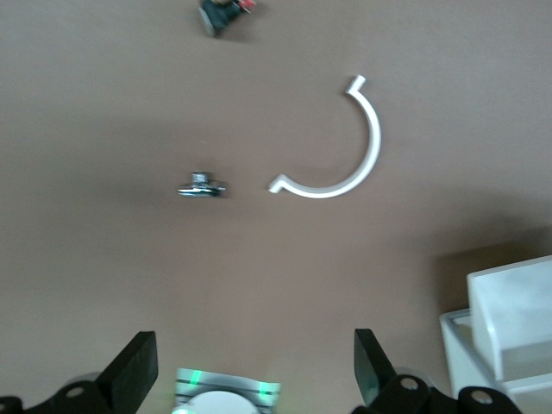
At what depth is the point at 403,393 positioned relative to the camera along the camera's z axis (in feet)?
0.325

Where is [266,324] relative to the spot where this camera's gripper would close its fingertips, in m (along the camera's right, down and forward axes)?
(-0.010, 0.137, 0.418)

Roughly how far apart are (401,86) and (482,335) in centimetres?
35.3

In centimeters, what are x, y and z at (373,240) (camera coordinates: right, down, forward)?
(14.7, 4.6, 52.3)

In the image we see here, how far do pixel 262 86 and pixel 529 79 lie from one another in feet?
1.159

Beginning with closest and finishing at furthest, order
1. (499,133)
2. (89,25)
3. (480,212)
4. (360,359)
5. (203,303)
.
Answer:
(360,359) < (89,25) < (499,133) < (480,212) < (203,303)

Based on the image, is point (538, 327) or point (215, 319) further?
point (215, 319)

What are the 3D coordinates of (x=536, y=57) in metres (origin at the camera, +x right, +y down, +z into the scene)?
(0.334, -0.198, 0.429)

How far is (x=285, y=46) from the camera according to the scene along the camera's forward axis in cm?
43.3

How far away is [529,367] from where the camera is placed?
0.458m

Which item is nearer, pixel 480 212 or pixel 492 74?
pixel 492 74

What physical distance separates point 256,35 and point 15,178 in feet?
1.377

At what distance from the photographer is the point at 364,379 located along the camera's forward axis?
5.16 inches

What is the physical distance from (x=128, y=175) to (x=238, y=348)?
35.2cm

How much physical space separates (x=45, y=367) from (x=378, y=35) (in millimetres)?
806

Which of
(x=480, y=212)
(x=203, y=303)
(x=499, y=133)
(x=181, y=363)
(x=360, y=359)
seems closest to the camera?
(x=360, y=359)

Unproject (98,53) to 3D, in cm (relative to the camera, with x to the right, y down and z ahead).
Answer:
(-24.1, -21.0, 44.3)

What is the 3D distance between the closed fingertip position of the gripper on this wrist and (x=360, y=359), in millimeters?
52

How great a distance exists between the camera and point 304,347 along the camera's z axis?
597mm

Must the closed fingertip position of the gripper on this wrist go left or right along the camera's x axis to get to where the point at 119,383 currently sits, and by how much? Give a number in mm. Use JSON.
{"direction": "left", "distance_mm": 45}

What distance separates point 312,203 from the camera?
50.5 centimetres

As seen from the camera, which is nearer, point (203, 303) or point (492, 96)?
point (492, 96)

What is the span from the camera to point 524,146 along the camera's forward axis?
467 millimetres

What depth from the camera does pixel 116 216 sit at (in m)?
0.522

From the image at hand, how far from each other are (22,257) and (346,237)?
0.533 meters

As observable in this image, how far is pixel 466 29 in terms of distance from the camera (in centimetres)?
42.1

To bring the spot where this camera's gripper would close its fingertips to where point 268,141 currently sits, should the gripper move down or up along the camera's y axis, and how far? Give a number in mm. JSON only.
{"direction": "up", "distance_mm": 160}
